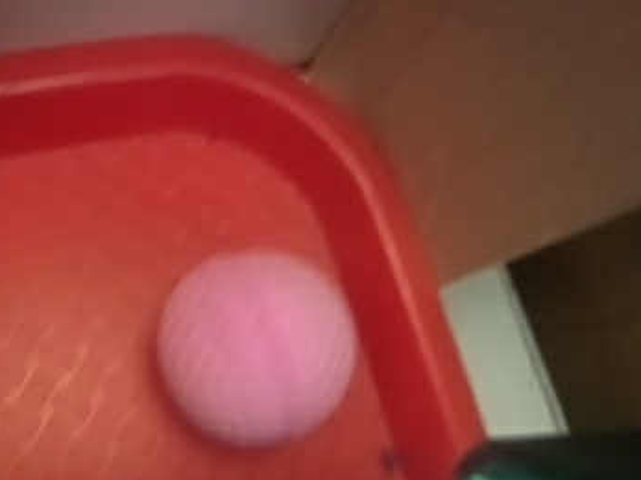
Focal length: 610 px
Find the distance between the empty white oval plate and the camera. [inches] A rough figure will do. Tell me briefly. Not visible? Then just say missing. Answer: missing
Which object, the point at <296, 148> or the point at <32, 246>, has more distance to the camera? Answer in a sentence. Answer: Between the point at <296, 148> and the point at <32, 246>, the one lying at greater depth is the point at <296, 148>.
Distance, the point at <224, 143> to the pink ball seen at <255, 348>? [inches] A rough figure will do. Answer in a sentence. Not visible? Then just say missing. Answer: The distance from the point at <224, 143> to the pink ball seen at <255, 348> is 3 inches.
